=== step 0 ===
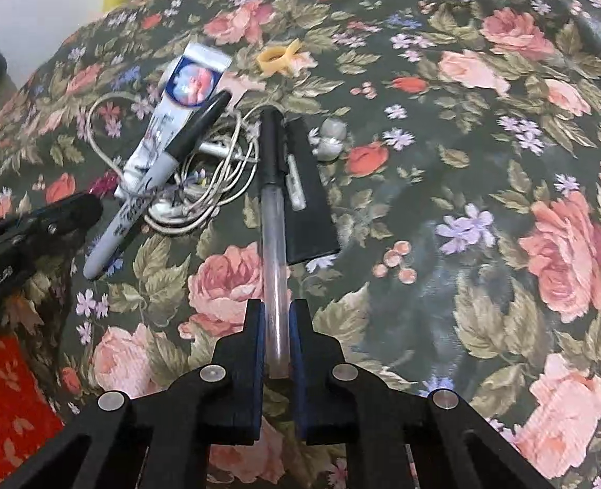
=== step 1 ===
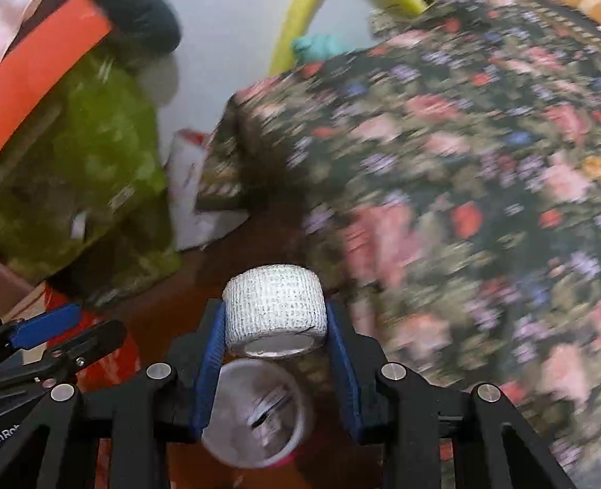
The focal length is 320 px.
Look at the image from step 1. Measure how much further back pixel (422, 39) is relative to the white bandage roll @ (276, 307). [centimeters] 23.6
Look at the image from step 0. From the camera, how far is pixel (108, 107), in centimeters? 18.7
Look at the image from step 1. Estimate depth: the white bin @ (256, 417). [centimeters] 60.2
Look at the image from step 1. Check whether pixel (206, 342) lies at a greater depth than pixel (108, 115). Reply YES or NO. NO
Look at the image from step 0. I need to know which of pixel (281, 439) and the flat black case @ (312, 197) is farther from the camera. flat black case @ (312, 197)
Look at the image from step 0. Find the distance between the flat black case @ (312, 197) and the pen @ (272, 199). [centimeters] 1.8
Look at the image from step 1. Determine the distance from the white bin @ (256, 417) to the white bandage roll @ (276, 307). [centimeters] 60.6
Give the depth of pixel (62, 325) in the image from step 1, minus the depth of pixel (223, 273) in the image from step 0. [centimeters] 2.4
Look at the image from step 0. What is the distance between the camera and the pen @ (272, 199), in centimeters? 14.4
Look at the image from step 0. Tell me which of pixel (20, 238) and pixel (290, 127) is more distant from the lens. pixel (290, 127)
